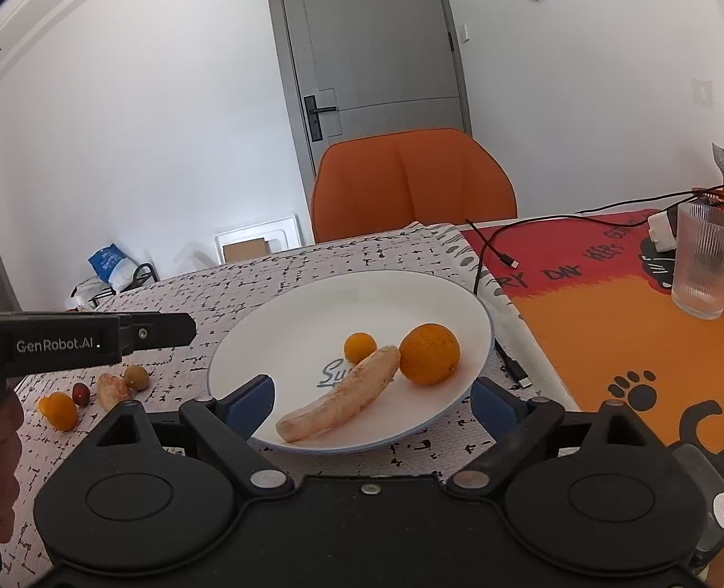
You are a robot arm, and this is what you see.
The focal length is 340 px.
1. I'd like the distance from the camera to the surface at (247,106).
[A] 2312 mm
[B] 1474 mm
B
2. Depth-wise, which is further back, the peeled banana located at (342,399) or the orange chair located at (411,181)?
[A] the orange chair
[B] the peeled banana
A
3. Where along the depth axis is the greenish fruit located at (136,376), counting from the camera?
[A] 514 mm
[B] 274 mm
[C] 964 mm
B
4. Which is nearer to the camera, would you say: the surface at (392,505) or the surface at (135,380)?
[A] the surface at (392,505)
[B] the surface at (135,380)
A
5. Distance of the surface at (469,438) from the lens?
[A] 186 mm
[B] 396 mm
A
